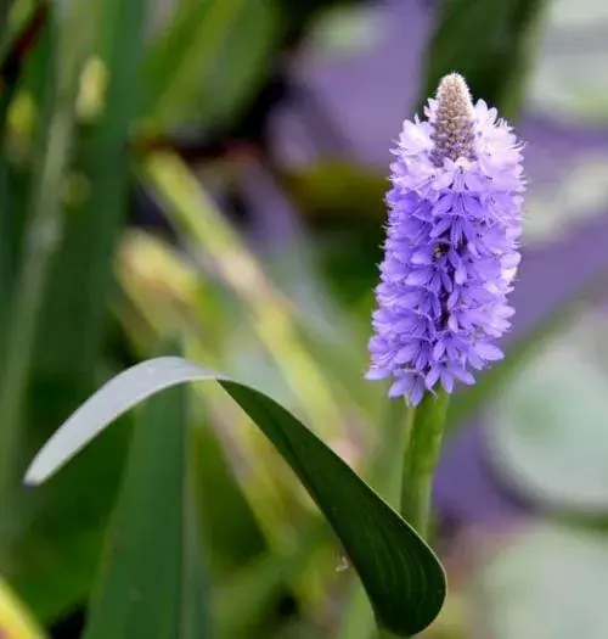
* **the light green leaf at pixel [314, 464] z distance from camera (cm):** 49.2
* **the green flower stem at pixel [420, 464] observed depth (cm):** 50.4
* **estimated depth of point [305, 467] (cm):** 49.7
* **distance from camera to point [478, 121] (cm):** 46.9
